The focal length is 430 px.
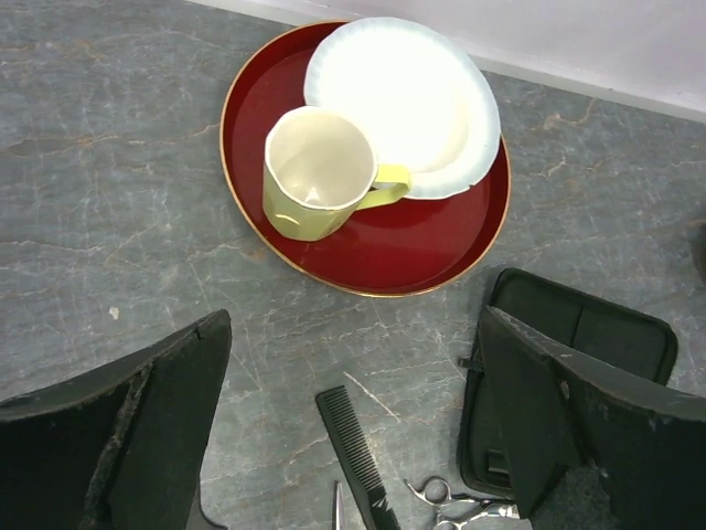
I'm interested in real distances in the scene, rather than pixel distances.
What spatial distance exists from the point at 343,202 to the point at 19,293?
0.877 ft

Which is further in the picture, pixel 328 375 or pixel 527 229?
pixel 527 229

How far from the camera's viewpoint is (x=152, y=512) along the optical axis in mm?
94

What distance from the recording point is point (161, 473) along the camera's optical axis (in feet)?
0.323

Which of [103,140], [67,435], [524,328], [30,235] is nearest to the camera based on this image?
[67,435]

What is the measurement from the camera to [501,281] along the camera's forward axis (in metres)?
0.425

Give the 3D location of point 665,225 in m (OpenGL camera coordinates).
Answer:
(0.397, 0.053, -0.554)

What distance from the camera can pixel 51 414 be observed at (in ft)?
0.213

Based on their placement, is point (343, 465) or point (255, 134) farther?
point (255, 134)

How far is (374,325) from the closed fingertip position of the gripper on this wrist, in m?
0.267

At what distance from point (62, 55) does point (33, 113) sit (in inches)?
2.53

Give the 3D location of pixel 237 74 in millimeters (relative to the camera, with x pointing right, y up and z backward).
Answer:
(-116, 183, -409)

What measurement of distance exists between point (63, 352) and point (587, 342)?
0.483 metres

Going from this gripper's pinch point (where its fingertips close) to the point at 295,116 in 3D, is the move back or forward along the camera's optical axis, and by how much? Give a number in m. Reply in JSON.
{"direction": "forward", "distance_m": 0.163}

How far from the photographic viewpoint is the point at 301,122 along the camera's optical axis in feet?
1.038

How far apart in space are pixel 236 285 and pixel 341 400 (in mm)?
139

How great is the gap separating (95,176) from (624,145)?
2.044 feet

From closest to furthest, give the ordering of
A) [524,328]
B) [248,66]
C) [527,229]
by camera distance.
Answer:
[524,328], [248,66], [527,229]

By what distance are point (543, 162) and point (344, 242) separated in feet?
0.914

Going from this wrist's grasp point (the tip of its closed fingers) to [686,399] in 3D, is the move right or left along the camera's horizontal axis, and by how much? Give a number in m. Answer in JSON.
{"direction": "right", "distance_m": 0.061}

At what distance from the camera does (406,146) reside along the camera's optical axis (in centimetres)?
44.8

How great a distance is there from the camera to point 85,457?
0.235 ft

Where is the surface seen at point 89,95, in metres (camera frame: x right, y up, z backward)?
(-0.247, 0.157, -0.392)

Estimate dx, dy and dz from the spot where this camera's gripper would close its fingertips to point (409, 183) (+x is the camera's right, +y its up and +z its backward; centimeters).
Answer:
(4.1, 8.4, -19.2)

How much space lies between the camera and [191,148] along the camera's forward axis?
0.406m

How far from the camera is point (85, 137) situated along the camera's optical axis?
0.382m
